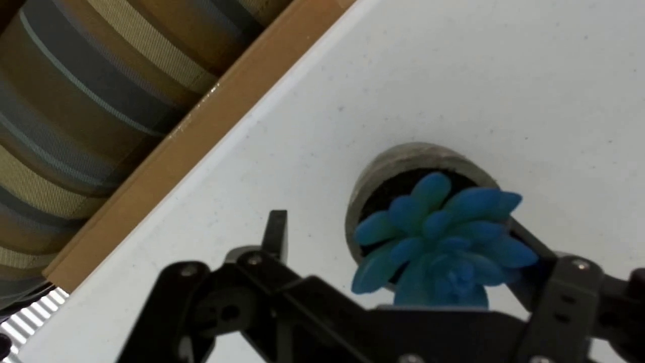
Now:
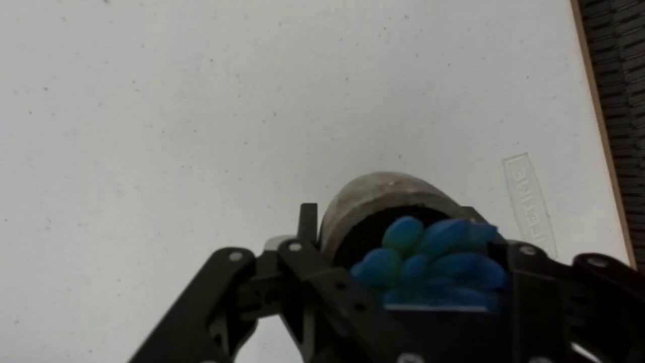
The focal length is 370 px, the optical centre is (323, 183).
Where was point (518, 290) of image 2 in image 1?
on the gripper
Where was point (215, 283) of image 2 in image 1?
on the gripper
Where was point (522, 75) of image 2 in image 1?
out of view
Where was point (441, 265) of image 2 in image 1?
moved
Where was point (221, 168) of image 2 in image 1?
out of view
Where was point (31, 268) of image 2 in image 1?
hidden
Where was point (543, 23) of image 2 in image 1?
out of view
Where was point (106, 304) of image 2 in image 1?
out of view
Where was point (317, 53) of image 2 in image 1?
out of view
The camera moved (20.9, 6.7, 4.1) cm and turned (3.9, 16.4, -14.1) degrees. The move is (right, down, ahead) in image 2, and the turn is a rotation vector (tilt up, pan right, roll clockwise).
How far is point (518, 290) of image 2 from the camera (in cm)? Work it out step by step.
Same point in image 1: it moves with the camera, so can't triangulate
Estimated depth ≈ 9.6 cm
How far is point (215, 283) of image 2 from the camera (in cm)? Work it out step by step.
Same point in image 1: it moves with the camera, so can't triangulate
Estimated depth ≈ 10.1 cm
